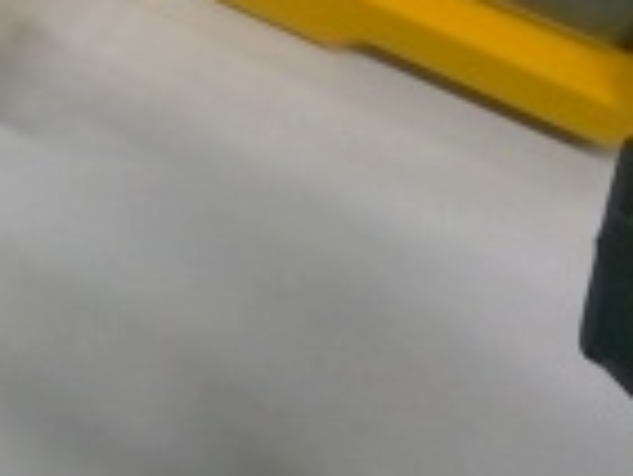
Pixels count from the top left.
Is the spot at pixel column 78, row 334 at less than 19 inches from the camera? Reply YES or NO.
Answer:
YES
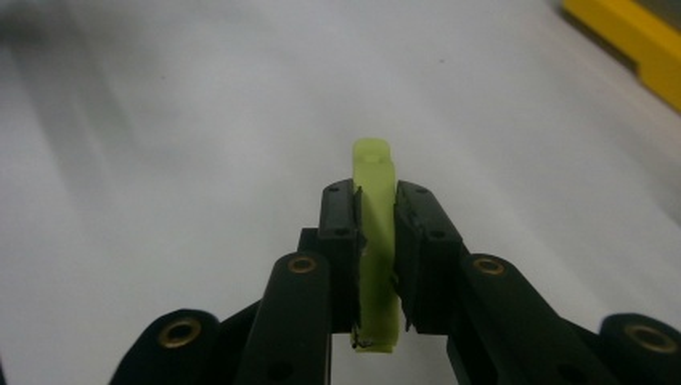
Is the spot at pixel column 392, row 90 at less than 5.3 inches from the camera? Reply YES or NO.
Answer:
NO
